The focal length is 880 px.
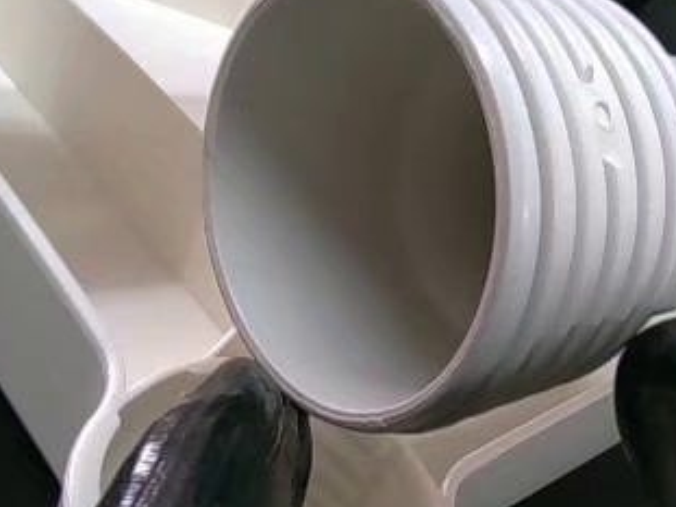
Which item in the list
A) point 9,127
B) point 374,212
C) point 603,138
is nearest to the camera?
point 603,138

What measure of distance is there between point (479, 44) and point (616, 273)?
0.03m

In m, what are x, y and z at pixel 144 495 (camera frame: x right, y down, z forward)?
(-0.015, 0.019, 0.068)

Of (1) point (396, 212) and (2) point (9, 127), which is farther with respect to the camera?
(2) point (9, 127)

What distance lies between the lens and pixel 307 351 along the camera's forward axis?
0.09 metres

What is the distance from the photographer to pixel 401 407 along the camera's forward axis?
0.244 ft

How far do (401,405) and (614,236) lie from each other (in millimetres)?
24

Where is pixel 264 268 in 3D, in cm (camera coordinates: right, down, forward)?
(-0.8, 0.2, 9.4)

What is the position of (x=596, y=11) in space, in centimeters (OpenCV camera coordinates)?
(2.6, -2.4, 8.7)

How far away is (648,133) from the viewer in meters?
0.08

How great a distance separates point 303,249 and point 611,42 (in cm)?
3.8

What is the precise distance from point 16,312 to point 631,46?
11.5cm

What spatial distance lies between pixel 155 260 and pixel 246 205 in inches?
4.72

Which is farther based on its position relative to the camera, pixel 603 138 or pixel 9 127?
pixel 9 127

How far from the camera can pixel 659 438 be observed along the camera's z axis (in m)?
0.08

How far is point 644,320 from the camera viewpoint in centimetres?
8.4

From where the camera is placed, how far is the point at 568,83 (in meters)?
0.07

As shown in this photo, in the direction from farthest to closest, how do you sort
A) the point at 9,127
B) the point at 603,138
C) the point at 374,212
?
1. the point at 9,127
2. the point at 374,212
3. the point at 603,138

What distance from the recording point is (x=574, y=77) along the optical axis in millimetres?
76

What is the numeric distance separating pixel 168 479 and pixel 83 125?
0.19m

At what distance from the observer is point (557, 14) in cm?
8.0

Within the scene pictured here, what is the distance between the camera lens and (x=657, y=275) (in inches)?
3.18
